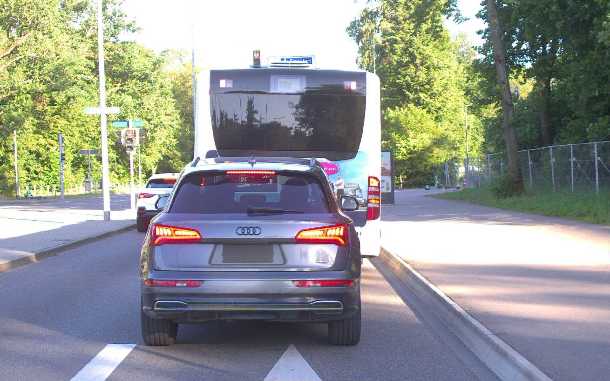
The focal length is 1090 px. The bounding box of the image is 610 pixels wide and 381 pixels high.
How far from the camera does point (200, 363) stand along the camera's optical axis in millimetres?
8702

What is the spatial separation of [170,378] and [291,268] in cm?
133

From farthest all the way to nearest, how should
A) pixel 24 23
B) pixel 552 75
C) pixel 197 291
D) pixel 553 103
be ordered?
pixel 24 23, pixel 553 103, pixel 552 75, pixel 197 291

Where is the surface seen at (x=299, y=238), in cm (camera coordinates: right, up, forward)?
(-3, -41, 870)

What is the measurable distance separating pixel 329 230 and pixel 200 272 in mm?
1103

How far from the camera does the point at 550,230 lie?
73.8ft

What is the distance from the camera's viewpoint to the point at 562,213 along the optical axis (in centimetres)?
2830

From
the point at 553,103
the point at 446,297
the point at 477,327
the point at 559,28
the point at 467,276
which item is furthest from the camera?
the point at 553,103

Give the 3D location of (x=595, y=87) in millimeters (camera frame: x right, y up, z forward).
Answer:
(10757, 3610, 40037)

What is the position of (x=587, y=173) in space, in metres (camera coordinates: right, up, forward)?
(11.12, 0.52, 42.49)

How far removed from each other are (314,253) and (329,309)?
0.46 metres

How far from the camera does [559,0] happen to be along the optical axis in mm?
41991

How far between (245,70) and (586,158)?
26934 mm

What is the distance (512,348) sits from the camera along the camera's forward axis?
8.40 m

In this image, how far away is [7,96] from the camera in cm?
6890

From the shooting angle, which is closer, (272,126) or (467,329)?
(467,329)

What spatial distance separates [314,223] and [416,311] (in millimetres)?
3527

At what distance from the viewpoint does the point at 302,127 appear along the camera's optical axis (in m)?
14.5

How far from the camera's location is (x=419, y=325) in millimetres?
10754

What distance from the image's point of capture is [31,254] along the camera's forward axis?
18448 millimetres

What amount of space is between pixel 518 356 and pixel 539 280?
16.4ft

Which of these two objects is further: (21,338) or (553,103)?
(553,103)
